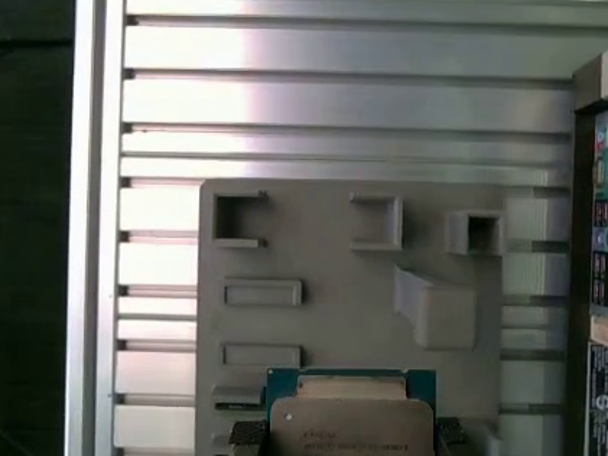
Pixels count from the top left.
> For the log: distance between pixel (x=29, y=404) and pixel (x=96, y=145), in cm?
Pixel (x=96, y=145) lies at a distance from pixel (x=29, y=404) of about 106.7 centimetres.
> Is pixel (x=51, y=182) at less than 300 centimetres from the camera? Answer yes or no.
Yes
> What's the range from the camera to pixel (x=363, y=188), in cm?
Pixel (x=363, y=188) lies at roughly 41.3 centimetres from the camera.
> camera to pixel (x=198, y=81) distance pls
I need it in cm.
The range from the camera to pixel (x=198, y=81) is 42.2 centimetres.
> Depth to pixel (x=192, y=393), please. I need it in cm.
Judging by eye, pixel (x=192, y=393) is 42.2 centimetres from the camera.
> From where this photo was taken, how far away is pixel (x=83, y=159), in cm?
The image puts pixel (x=83, y=159) at a depth of 42.2 centimetres.
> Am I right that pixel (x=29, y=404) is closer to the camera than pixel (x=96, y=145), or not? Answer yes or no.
No
